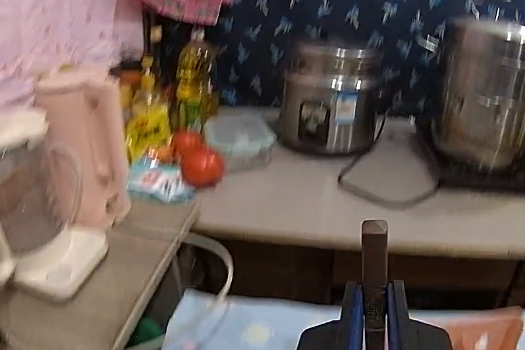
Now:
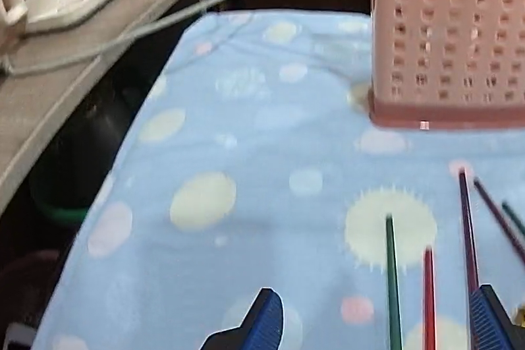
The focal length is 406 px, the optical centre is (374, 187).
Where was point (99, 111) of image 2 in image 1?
out of view
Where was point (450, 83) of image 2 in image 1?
out of view
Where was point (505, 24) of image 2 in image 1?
out of view
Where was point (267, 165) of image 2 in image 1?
out of view
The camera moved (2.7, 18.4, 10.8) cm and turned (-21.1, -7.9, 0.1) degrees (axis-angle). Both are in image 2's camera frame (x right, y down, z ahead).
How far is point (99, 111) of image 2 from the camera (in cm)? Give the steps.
Match in image 1: out of view, so can't triangulate
Depth by eye ≈ 47.3 cm
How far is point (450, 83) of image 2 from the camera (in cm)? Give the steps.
Match in image 1: out of view, so can't triangulate
Depth by eye ≈ 30.9 cm
